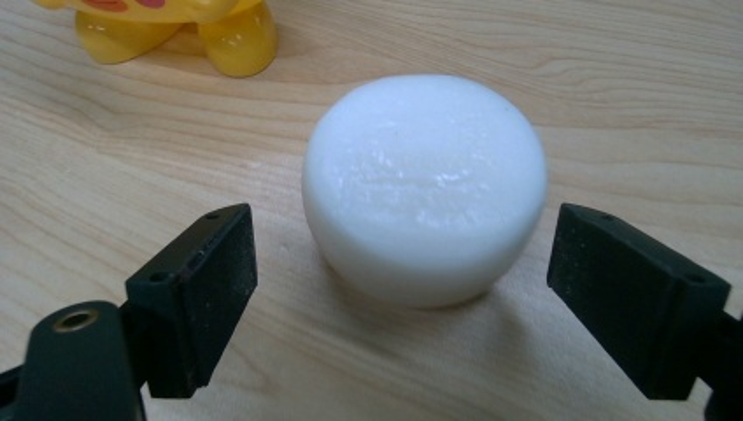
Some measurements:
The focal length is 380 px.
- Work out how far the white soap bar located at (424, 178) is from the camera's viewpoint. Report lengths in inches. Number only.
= 3.7
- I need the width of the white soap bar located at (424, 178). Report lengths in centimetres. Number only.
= 6.0
